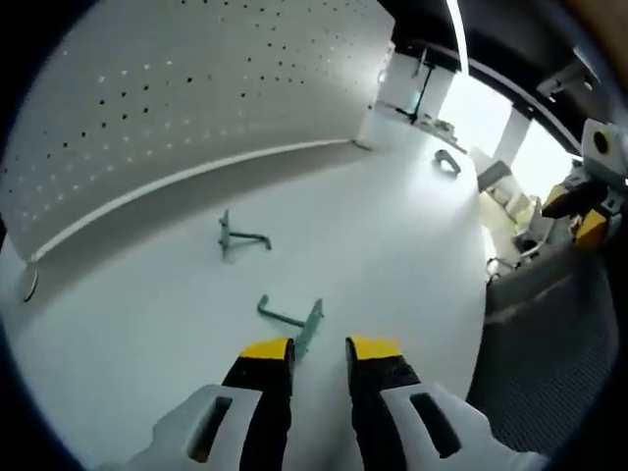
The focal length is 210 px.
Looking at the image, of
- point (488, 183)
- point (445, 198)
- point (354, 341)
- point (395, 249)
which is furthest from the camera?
point (488, 183)

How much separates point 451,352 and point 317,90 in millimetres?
409

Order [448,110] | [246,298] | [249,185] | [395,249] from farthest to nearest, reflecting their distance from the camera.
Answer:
[448,110], [249,185], [395,249], [246,298]

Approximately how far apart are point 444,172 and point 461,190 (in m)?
0.122

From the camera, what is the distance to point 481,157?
3.575 m

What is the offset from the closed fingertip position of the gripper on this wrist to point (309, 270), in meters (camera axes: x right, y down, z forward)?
(-0.003, -0.025, 0.046)

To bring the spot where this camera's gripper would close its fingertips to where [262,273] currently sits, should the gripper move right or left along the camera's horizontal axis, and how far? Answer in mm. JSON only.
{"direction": "left", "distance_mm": 40}

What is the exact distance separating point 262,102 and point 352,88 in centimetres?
22.6

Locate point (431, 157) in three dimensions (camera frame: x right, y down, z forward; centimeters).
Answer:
(43.2, -31.0, 65.9)

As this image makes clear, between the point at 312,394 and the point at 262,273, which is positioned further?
the point at 262,273

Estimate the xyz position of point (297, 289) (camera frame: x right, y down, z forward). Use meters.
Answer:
(-0.014, 0.038, 0.154)

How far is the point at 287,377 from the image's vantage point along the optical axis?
0.073 meters

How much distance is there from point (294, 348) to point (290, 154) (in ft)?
1.003

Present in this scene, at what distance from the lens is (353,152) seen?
16.45 inches

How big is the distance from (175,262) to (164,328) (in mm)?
57

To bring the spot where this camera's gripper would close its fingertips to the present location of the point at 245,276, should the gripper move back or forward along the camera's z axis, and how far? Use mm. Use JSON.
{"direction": "forward", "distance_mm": 27}

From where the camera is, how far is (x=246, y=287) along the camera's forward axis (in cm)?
14.4

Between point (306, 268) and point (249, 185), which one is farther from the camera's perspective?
point (249, 185)

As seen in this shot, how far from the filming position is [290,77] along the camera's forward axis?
0.240 metres

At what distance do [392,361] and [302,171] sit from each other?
0.273m

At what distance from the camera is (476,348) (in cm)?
13.8

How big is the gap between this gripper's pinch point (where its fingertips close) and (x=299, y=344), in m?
0.018

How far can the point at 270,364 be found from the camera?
7.5 centimetres

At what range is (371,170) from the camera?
366 millimetres

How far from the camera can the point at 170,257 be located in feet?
0.466

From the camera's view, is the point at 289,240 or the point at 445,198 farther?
the point at 445,198

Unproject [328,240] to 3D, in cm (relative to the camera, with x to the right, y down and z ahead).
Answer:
(1.1, 0.1, 20.0)
